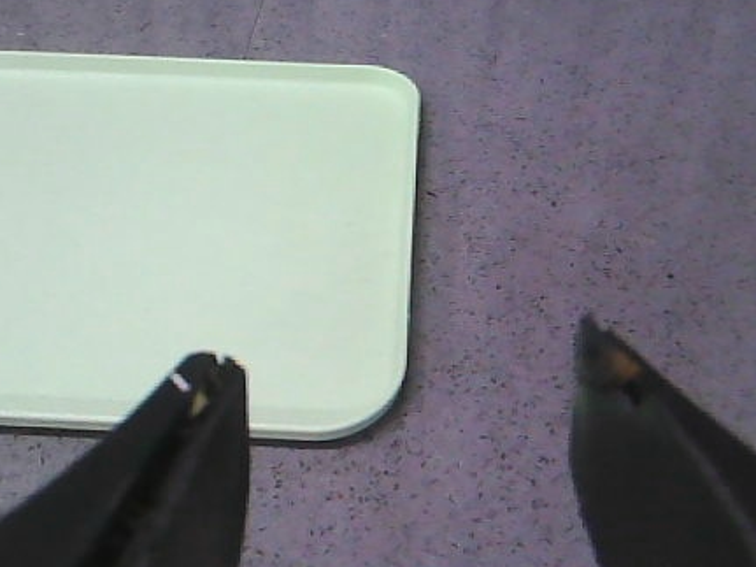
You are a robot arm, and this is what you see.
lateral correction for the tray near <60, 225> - left
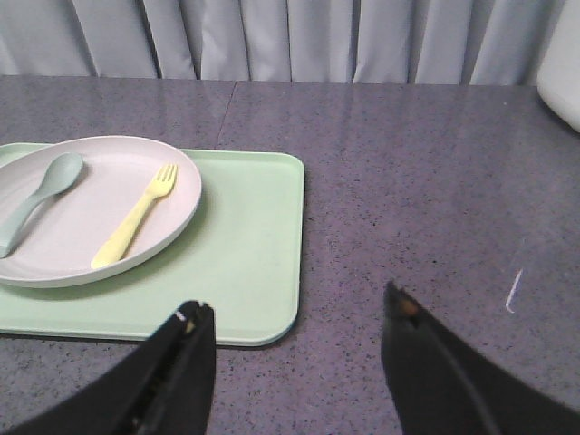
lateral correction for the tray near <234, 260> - left
